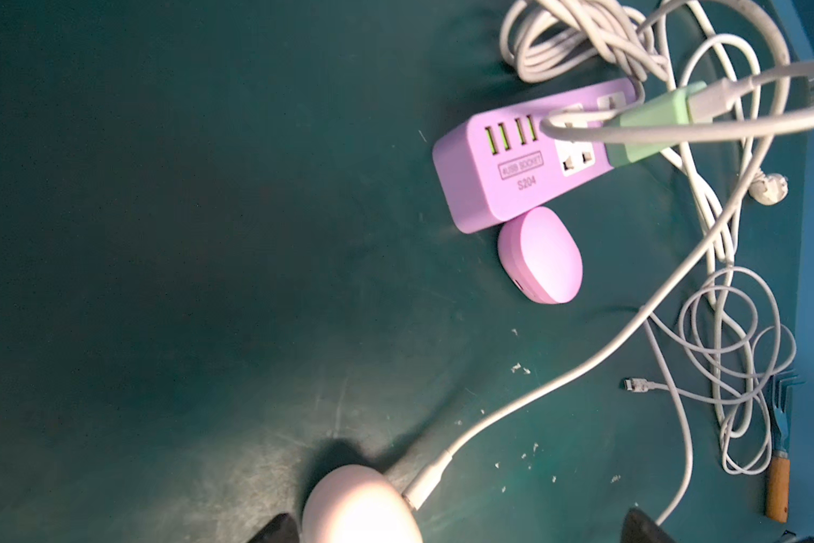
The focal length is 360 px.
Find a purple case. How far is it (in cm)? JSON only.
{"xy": [541, 255], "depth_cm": 20.4}
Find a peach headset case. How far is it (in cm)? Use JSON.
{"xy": [361, 539], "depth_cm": 14.4}
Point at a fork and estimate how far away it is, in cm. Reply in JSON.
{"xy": [779, 443], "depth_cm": 50.6}
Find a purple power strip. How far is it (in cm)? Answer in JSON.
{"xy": [501, 177], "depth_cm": 17.8}
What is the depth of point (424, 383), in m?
0.19
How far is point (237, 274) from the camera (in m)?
0.14
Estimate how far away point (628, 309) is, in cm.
29.8
